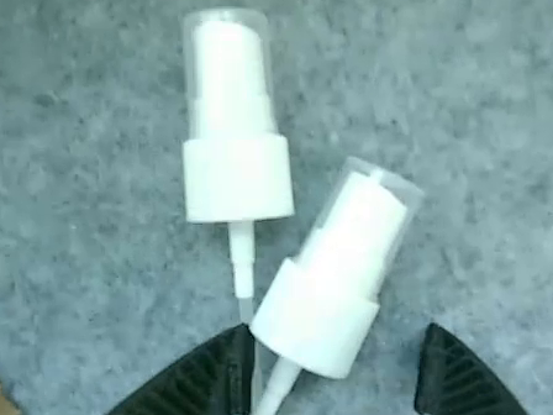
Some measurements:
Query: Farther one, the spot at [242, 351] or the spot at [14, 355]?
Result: spot at [14, 355]
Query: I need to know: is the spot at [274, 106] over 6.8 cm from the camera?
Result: yes
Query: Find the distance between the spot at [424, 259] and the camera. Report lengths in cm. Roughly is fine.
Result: 12
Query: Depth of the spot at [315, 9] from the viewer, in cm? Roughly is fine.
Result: 13
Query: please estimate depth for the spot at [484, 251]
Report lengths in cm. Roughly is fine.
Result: 12
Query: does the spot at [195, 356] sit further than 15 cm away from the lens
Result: no
